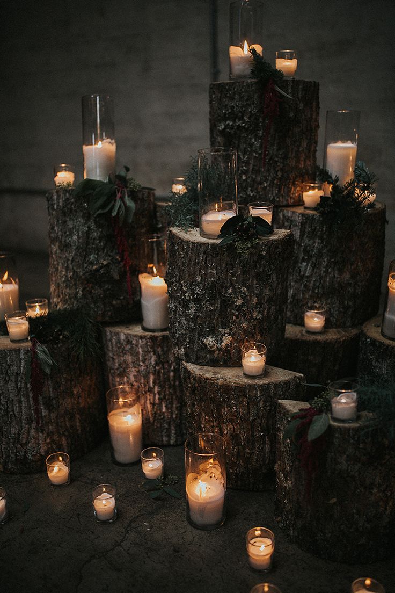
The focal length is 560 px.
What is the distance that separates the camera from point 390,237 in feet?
14.3

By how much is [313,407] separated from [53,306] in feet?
5.74

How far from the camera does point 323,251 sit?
3.03m

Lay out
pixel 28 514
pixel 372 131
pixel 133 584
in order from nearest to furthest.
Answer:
pixel 133 584
pixel 28 514
pixel 372 131

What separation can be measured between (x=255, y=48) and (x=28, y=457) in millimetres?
2526

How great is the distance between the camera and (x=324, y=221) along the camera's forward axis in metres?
2.99

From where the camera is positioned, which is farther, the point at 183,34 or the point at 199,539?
the point at 183,34

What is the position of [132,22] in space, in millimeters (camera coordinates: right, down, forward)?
(-609, -2573, 5258)

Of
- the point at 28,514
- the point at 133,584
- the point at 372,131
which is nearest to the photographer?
the point at 133,584

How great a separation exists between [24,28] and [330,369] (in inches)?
198

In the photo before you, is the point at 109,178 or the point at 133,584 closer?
the point at 133,584

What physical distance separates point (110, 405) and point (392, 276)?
1.60 metres

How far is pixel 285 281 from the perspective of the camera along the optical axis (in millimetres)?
2697

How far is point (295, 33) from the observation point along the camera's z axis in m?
4.36

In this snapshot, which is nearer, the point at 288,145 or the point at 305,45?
the point at 288,145

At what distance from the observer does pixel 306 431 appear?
221 cm

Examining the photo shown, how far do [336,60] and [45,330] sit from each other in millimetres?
3014

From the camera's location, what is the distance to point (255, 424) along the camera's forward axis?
259 cm

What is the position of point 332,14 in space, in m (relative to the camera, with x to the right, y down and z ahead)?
(1.01, -2.12, 4.20)

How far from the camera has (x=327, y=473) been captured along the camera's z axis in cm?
222

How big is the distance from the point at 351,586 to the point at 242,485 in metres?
0.83

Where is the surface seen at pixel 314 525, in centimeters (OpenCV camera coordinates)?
(48, 94, 230)

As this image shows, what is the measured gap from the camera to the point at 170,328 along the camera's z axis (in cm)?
283
